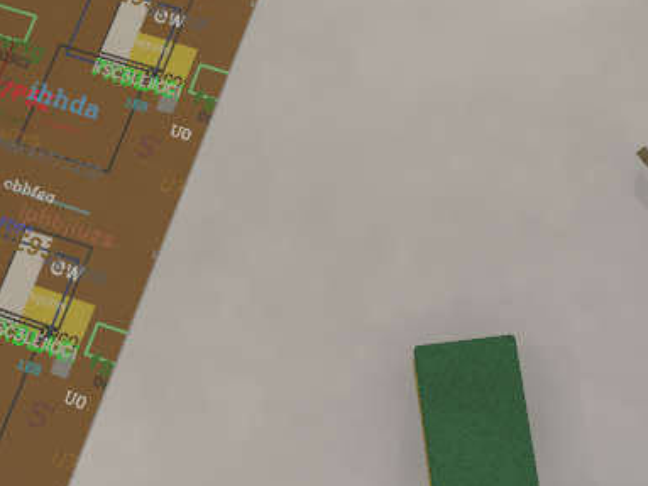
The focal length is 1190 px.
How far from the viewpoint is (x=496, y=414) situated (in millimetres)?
679

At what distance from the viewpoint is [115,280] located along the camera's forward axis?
4.789 feet

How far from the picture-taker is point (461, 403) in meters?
0.682

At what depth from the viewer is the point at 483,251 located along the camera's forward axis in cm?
74.7

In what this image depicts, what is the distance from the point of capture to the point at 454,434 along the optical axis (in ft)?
2.222

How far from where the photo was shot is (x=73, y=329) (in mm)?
1446

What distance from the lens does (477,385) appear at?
684 millimetres

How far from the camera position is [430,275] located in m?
0.745
